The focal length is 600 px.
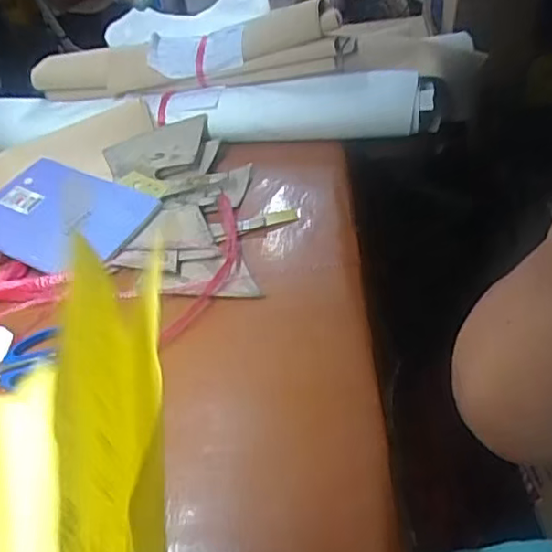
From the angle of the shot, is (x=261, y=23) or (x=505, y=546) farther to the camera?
(x=261, y=23)

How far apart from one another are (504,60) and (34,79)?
2.299 feet

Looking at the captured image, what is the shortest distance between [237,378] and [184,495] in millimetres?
113

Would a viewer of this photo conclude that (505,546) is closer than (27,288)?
Yes

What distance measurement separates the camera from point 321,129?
0.82 metres

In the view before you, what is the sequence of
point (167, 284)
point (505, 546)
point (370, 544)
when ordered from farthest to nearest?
point (167, 284) > point (505, 546) > point (370, 544)

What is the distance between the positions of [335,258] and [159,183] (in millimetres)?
250

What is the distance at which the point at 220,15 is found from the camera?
1344 millimetres

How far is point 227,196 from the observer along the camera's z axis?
73.8 centimetres

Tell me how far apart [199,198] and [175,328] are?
20.2 cm

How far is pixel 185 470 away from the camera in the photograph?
0.48m

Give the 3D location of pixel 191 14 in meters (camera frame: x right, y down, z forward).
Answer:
(-0.191, -0.590, 1.353)

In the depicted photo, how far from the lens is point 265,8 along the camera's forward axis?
1350 millimetres

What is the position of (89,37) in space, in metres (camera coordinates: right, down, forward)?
(-0.493, -0.627, 1.578)

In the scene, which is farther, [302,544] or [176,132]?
[176,132]

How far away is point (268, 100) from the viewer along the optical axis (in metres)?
0.82

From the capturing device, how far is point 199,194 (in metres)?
0.73

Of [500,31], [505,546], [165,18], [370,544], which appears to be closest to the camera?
[370,544]

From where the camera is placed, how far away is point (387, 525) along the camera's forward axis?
0.43 metres

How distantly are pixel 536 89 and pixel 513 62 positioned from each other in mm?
71

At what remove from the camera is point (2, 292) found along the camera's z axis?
0.64 metres

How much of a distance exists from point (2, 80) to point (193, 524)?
1786mm

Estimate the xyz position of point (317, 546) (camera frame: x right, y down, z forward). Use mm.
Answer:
(29, 192, 428)
